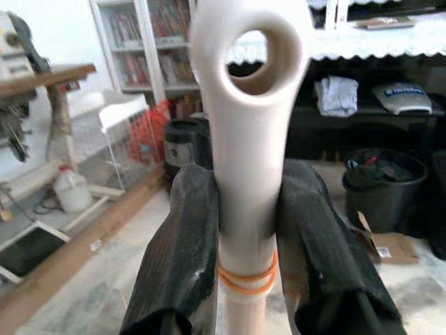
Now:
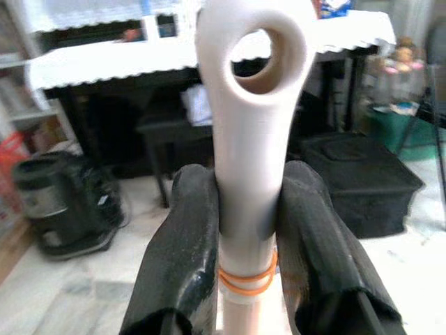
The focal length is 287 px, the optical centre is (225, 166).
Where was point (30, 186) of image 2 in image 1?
[174, 140]
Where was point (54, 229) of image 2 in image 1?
hidden
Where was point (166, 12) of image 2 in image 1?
[317, 4]
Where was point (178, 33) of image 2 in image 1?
[325, 25]
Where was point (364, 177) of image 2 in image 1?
out of view
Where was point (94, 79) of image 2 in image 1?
[240, 61]
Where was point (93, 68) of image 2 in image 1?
[241, 50]
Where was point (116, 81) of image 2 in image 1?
[258, 64]
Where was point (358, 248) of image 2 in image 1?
on the gripper
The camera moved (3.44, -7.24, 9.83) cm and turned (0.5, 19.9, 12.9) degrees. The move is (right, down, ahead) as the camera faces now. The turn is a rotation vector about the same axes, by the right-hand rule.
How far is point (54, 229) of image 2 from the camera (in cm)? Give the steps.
Same point in image 1: hidden, so can't triangulate
Estimated depth ≈ 100.2 cm
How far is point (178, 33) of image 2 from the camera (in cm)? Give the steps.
Same point in image 1: (325, 25)
Lens distortion: small
With the camera's turn undone = (325, 25) rotated by (-0.5, -19.9, -12.9) degrees = (190, 26)
Shift in x = 190 - 178 = 12 px
Pixels from centre = 190 - 225 = -35 px
Depth = (focal length * move right - pixels from centre * move ahead) / shift = (287 * 3.44 - (-35) * 9.83) / 12 = (987.28 - (-344.05)) / 12 = 1331.33 / 12 = 110.9 cm
